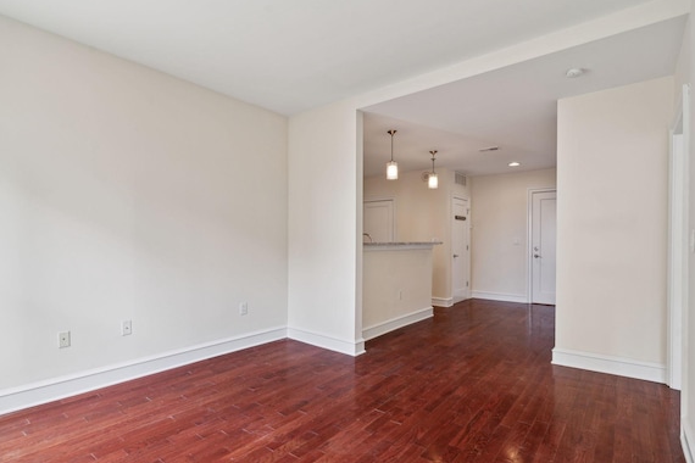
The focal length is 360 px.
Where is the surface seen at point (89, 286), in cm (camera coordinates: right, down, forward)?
(-203, 44, 273)

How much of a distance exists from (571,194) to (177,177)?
3.71 metres

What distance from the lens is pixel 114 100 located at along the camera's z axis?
9.50 feet

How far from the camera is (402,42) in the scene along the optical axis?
2.78 meters

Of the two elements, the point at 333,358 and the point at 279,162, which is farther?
the point at 279,162

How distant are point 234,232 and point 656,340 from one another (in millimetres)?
3992

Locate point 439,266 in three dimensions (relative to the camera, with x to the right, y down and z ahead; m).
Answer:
(1.66, 0.64, 6.63)

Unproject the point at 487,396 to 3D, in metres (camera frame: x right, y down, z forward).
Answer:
(1.07, 1.27, 2.80)

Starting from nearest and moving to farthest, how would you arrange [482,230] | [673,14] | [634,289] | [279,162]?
[673,14], [634,289], [279,162], [482,230]

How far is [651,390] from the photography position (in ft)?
9.75

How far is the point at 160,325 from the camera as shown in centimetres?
318

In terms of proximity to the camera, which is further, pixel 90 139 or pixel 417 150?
pixel 417 150

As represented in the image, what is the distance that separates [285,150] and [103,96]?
201cm

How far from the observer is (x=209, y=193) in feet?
11.7

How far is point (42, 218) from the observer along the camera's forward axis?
2.51 m

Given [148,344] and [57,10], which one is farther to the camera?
[148,344]

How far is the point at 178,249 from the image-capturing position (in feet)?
10.9

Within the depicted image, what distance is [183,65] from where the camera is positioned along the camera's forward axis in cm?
308

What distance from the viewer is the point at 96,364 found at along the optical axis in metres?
2.77

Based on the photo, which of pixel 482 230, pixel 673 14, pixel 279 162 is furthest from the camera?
pixel 482 230

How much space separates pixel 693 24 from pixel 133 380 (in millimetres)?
4480

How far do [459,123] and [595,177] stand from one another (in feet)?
4.87

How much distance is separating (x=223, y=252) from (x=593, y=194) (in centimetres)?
360
